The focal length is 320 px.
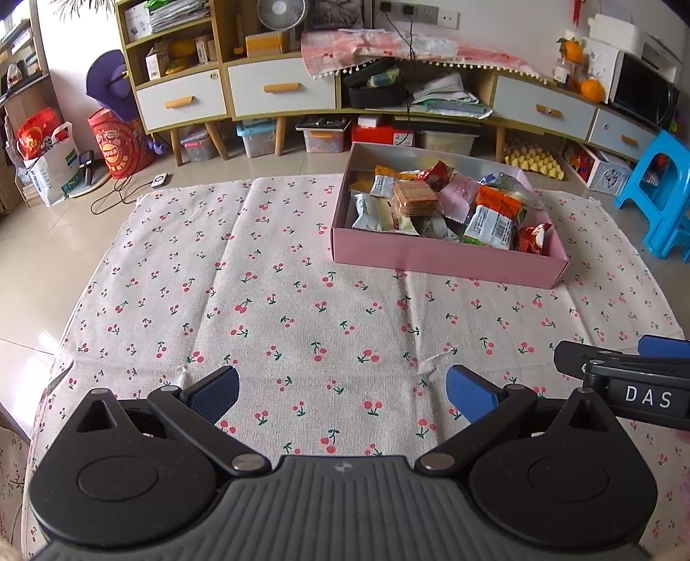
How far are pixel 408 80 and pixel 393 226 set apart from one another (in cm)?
94.8

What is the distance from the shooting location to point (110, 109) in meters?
0.855

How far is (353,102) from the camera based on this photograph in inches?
36.13

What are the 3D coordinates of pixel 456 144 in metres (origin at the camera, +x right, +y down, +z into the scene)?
(0.424, -0.552, 1.046)

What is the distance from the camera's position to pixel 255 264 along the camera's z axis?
0.320 metres

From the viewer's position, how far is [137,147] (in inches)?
42.34

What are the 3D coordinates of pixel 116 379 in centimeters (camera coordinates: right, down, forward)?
(-20.9, 8.0, 23.6)

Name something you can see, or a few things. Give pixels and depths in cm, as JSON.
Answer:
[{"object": "brown cracker pack", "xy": [415, 200], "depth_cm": 29.1}, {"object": "cherry-print cloth", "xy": [281, 311], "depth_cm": 28.3}, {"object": "pink box", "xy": [447, 263], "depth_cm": 29.6}]

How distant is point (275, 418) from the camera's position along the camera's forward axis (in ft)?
0.727

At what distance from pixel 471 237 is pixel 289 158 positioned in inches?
38.55

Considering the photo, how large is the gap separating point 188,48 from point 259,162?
56.9 cm

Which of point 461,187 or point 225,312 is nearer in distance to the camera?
point 225,312

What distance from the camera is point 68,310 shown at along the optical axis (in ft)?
2.315

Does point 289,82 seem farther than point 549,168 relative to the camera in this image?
No

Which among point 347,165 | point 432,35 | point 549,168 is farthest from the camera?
point 549,168

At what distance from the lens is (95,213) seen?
0.985 metres

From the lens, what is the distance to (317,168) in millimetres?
1042

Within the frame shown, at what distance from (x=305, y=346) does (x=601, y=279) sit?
36.5 cm
